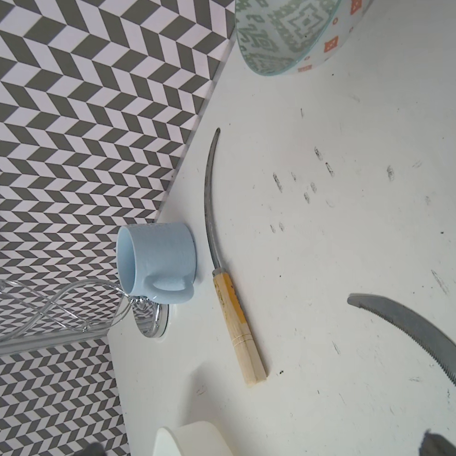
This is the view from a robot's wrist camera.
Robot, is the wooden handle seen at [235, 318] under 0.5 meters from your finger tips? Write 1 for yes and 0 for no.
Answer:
1
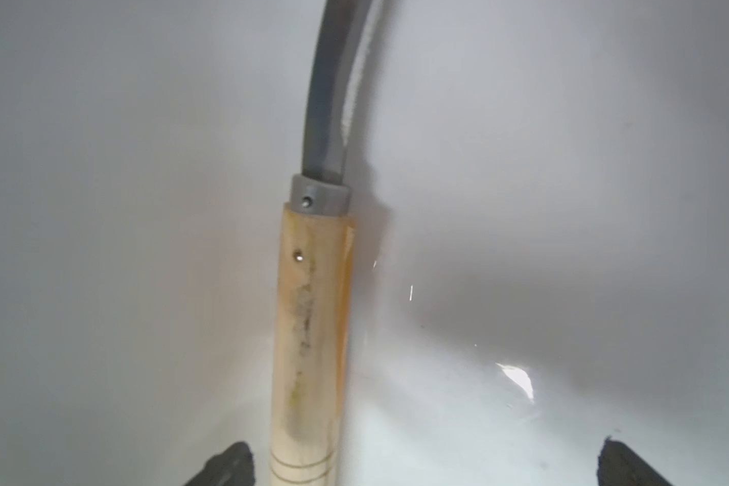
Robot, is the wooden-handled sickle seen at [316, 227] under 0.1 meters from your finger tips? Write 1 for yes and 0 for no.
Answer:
1
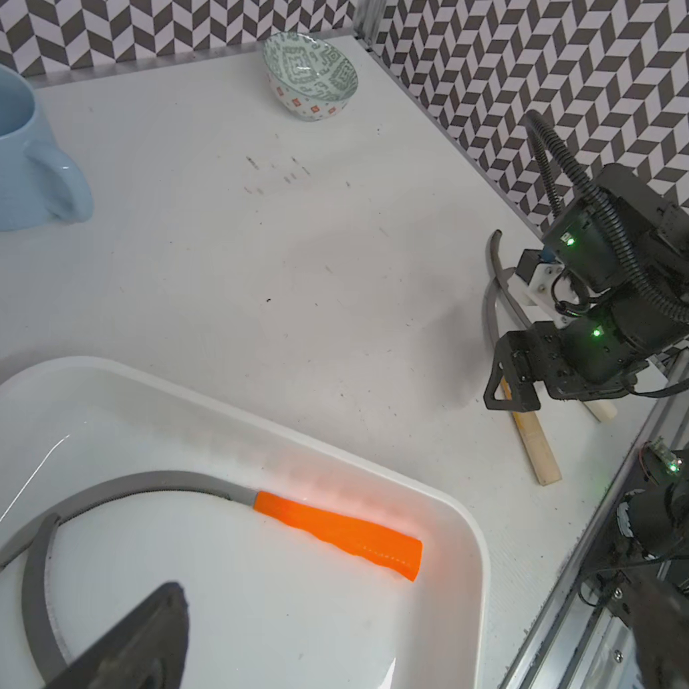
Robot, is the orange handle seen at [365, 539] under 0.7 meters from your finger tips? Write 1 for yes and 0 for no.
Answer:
1
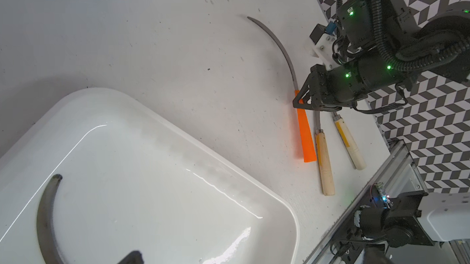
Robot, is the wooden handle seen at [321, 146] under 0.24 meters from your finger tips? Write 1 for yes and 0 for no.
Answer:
0
